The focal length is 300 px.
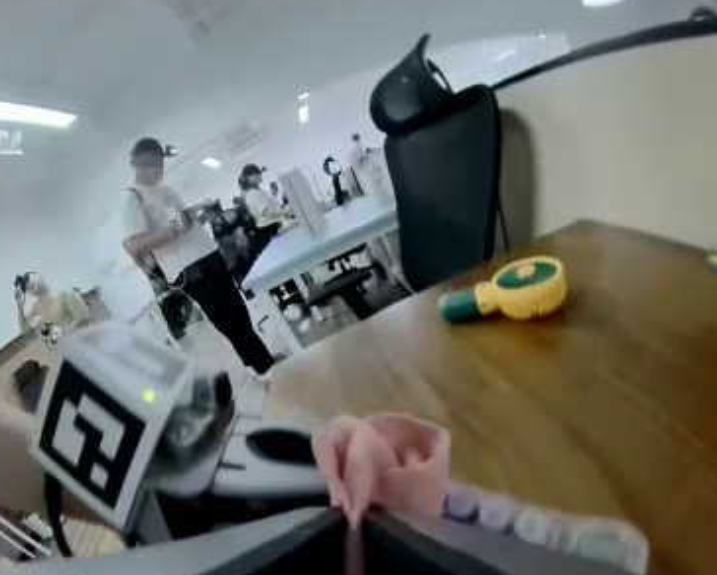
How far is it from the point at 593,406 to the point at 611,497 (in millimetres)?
74

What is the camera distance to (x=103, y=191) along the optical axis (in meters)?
3.43

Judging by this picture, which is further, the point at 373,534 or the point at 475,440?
the point at 475,440

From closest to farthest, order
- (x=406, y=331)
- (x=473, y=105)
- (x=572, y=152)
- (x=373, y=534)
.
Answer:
(x=373, y=534), (x=406, y=331), (x=572, y=152), (x=473, y=105)

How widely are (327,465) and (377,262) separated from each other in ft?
9.55

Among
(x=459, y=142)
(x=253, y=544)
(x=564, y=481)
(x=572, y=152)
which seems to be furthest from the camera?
(x=459, y=142)

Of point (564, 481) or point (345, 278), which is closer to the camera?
point (564, 481)

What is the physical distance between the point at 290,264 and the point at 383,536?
1177mm

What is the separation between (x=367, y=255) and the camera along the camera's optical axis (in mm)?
3145

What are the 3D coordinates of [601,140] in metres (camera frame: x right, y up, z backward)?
(0.373, 0.250, -0.388)

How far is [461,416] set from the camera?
22.5 centimetres

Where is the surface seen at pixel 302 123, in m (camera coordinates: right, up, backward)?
(-0.697, 2.115, -3.703)

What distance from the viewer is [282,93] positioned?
341.9 centimetres

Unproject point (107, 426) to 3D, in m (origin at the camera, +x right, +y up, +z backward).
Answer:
(-0.114, -0.056, -0.100)

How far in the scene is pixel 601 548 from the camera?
0.08 m

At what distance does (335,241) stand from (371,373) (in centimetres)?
91.9

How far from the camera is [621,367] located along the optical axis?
0.19 metres

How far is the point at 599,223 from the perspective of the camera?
1.453 ft

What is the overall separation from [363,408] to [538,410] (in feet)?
0.54

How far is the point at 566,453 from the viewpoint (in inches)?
6.11

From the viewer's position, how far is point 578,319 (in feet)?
0.87

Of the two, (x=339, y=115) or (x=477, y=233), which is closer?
(x=477, y=233)

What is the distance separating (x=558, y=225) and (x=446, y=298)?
39.7cm
